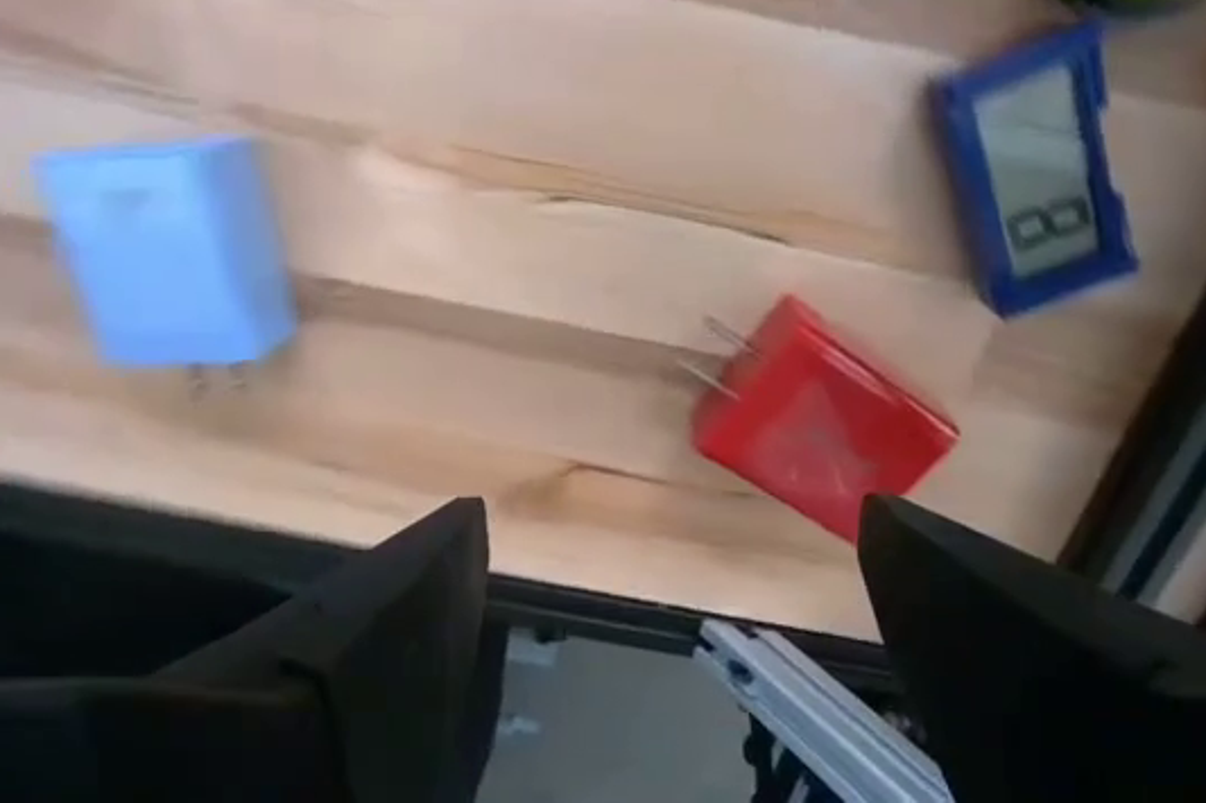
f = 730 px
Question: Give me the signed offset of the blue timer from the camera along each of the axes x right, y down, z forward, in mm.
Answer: 108, -53, 190

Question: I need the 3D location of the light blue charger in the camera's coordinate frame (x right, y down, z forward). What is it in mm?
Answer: -113, -37, 181

